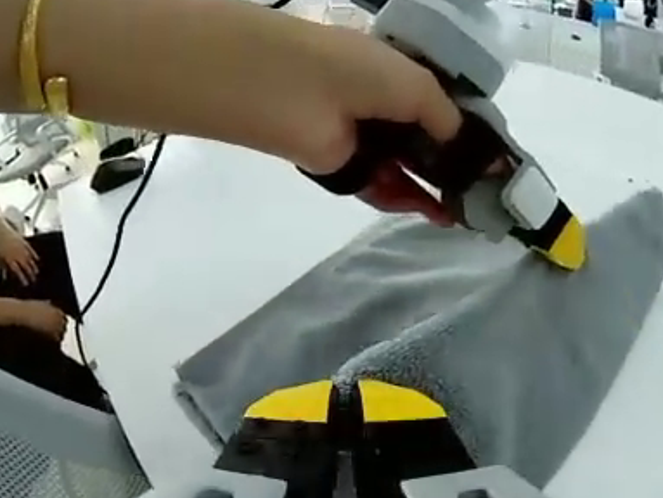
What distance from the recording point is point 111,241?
385mm

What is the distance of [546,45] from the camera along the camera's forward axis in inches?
80.62

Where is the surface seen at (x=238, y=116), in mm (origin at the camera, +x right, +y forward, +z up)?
(-35, 126, 49)

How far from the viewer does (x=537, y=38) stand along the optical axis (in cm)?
208.2

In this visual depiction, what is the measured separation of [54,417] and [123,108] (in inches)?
8.01

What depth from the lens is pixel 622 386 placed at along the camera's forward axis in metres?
0.185

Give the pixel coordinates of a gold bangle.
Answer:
(32,44)

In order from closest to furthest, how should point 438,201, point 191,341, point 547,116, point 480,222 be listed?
point 480,222
point 438,201
point 191,341
point 547,116

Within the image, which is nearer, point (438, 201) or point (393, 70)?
point (393, 70)

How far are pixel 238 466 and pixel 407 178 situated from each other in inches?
6.20

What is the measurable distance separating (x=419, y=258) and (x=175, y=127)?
0.237 meters

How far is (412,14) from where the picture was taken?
0.429 feet

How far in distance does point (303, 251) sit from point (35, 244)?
31.38 inches

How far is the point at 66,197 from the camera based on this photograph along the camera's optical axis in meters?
0.492

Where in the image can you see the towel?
(527,334)

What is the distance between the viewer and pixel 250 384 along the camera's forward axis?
9.26 inches

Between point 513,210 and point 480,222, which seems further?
point 480,222

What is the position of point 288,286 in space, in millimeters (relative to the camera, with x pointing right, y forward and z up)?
(-36, 307, -32)

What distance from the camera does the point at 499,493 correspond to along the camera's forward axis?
5.3cm
